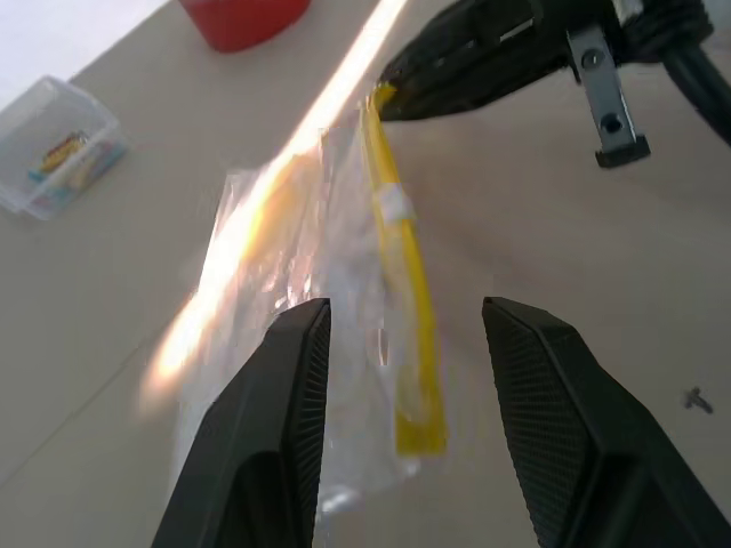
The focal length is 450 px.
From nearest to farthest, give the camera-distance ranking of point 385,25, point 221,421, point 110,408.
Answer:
point 221,421 < point 110,408 < point 385,25

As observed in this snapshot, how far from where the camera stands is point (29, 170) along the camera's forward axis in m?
0.38

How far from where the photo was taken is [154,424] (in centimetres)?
21.1

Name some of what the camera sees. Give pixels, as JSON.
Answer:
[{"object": "clear plastic bag", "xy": [355, 274]}]

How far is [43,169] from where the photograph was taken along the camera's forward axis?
0.38 metres

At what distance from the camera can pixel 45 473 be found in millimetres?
216

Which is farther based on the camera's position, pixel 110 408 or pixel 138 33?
pixel 138 33

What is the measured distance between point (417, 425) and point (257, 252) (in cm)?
18.0

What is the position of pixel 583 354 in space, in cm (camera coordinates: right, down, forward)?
(3.5, 1.3, 7.1)

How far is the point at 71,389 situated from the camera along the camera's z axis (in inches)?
9.49

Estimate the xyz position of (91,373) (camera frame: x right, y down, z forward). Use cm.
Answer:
(-15.0, 5.6, 24.3)

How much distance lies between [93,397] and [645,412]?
0.25m

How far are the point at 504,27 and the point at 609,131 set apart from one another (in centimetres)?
5.2

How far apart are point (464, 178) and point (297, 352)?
17.6 cm

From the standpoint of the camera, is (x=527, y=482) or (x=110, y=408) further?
(x=110, y=408)

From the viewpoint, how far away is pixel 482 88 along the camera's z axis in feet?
0.58

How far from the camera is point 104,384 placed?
0.772 ft

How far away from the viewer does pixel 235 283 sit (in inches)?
9.59
